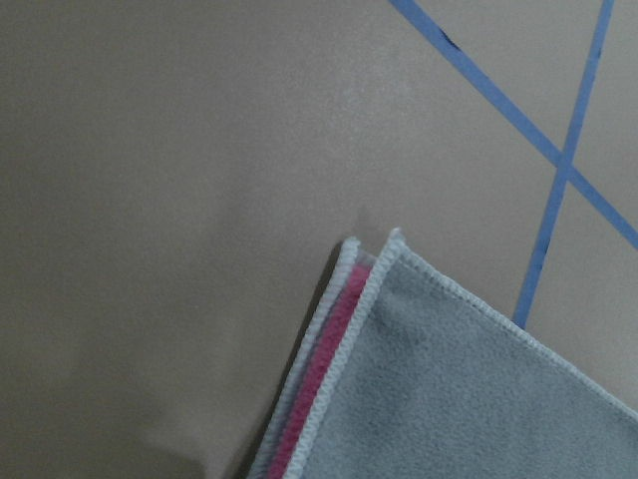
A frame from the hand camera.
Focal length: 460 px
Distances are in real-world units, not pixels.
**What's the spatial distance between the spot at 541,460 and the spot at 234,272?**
6.9 inches

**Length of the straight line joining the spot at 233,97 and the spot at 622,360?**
10.2 inches

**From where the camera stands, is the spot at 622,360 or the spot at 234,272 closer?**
the spot at 234,272

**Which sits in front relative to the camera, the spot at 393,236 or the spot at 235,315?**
the spot at 235,315

